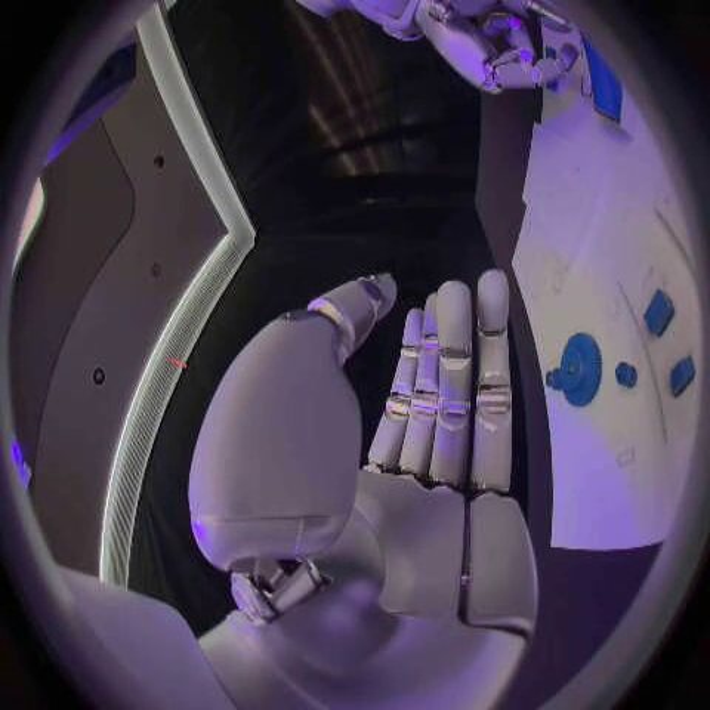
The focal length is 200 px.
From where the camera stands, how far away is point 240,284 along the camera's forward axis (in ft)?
3.690

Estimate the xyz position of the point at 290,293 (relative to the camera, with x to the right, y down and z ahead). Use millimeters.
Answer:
(-315, -238, 905)

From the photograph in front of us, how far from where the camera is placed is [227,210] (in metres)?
1.082

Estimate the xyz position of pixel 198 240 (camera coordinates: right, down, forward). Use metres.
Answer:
(-1.054, -0.620, 1.012)

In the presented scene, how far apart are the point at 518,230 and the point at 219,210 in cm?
157.6

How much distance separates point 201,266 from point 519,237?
63.32 inches

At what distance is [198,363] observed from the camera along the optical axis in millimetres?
969

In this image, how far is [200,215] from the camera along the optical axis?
3.165 feet

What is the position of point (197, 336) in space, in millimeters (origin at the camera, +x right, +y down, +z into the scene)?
(-1044, -105, 1073)

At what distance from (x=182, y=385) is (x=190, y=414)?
220 mm

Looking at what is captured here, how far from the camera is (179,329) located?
3.183 ft

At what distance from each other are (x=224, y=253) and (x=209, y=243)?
12.4 cm

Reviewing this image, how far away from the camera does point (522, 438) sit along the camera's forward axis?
26.7 centimetres

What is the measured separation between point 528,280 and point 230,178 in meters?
1.615

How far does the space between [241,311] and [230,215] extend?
646 millimetres

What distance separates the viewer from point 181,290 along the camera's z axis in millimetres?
998

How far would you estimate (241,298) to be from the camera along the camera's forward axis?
3.465 ft

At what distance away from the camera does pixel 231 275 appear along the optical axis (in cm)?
121.2
